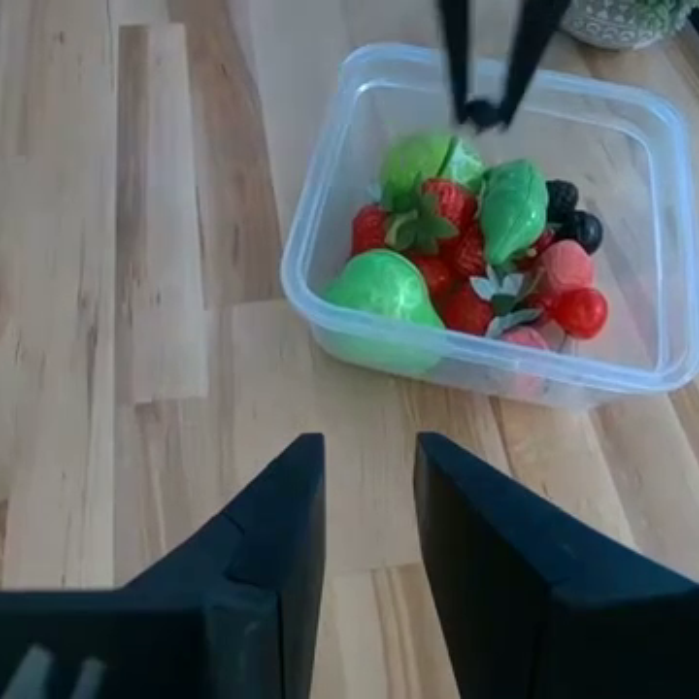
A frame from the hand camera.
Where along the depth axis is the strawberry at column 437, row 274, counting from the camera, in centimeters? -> 30.4 centimeters
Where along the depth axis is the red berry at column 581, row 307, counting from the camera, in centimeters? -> 30.6 centimeters
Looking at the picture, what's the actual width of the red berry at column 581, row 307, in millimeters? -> 25 millimeters
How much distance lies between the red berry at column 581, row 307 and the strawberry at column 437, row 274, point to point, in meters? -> 0.072 meters
